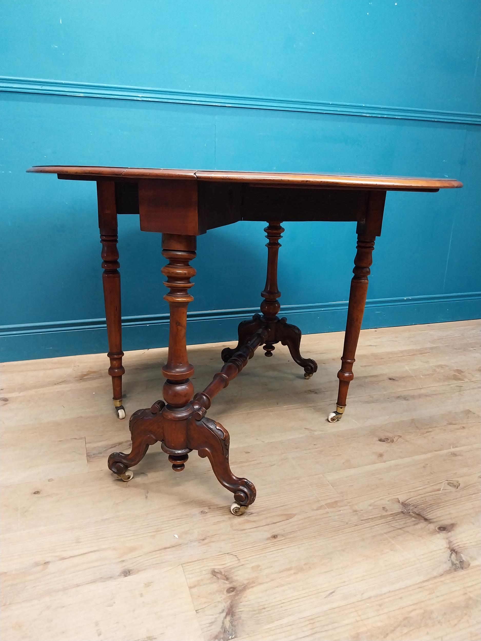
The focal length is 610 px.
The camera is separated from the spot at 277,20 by 2.3 m.
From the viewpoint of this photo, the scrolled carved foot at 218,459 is 1.4 m away.
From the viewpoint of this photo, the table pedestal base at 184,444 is 1.5 m away.
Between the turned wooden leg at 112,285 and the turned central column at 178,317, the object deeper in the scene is the turned wooden leg.
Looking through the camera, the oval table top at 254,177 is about 1.2 m away.
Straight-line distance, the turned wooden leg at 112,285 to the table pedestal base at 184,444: 0.6 m.
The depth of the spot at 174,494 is 1.5 m.
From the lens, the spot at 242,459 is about 1.6 m away.
